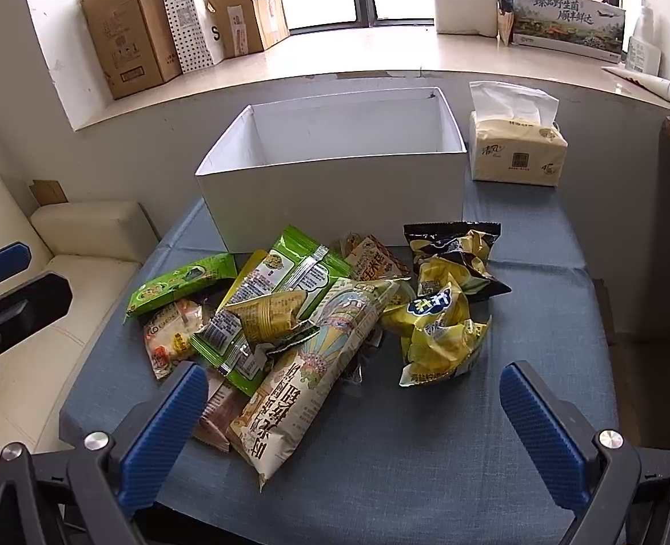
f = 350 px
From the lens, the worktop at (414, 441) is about 10 inches away.
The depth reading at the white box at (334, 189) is 14 inches.
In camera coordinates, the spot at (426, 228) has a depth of 15 inches.
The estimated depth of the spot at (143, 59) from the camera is 29 inches.
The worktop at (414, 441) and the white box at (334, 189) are 10 inches apart.
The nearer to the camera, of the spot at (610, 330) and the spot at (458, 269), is the spot at (458, 269).
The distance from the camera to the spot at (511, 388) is 4 inches.
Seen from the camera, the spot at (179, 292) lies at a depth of 14 inches.
